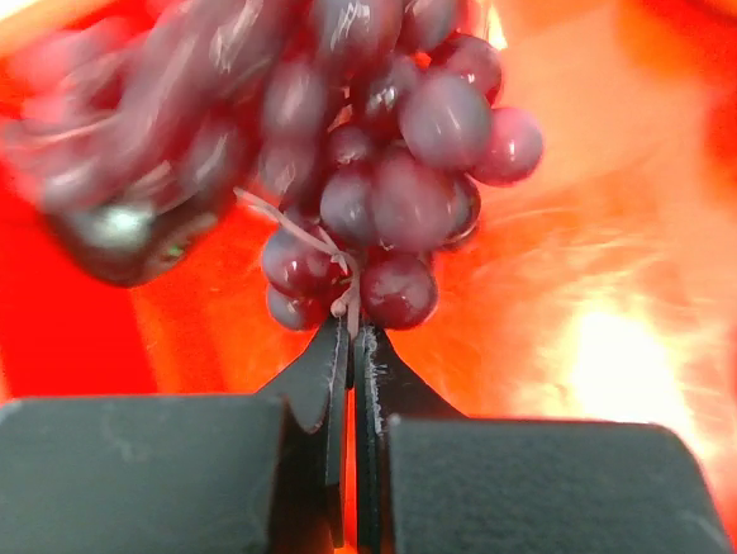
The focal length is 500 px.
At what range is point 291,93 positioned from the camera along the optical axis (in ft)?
0.371

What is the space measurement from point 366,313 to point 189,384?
12.5 centimetres

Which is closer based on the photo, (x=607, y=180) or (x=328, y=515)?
(x=328, y=515)

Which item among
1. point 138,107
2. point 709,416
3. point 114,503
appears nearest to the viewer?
point 114,503

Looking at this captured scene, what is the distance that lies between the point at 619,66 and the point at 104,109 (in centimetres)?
18.6

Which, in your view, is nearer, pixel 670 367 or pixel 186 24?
pixel 186 24

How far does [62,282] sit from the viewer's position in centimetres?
18.3

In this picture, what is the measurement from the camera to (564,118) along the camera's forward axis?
198mm

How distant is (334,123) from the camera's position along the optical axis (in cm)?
12.2

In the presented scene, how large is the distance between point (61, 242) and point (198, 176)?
0.089 m

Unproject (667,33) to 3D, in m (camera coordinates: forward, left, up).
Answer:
(0.192, -0.117, 0.095)

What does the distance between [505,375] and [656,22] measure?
15.1 centimetres

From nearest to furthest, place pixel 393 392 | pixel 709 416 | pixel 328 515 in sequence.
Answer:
pixel 328 515 < pixel 393 392 < pixel 709 416

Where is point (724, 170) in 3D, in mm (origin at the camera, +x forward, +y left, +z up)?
(187, -135, 40)

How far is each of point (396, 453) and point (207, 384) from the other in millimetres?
200

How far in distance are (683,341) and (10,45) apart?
254mm

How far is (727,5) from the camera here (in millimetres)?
182

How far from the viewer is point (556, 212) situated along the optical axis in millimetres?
197

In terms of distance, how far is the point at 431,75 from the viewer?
0.115 meters

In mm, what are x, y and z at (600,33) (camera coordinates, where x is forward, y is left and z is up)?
(197, -93, 97)

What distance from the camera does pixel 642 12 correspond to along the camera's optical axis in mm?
194

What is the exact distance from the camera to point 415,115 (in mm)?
112
